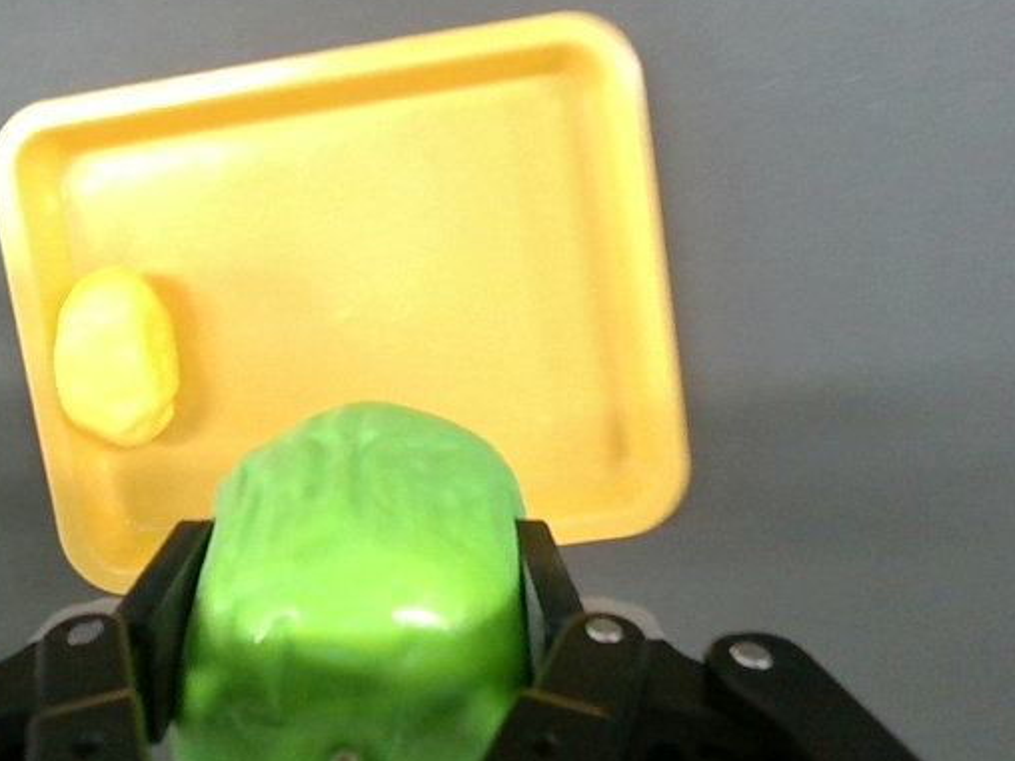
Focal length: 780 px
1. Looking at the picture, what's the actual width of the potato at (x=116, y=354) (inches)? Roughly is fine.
That'd be about 2in.
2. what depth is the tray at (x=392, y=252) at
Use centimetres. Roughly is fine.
Depth: 42cm.
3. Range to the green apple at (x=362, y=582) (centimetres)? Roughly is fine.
Maybe 13cm.
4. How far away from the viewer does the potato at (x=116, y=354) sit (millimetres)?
I'd say 375mm.
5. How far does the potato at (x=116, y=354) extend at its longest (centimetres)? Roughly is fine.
9cm.
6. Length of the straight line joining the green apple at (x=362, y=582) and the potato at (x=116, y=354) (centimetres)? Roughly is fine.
About 28cm, straight-line.
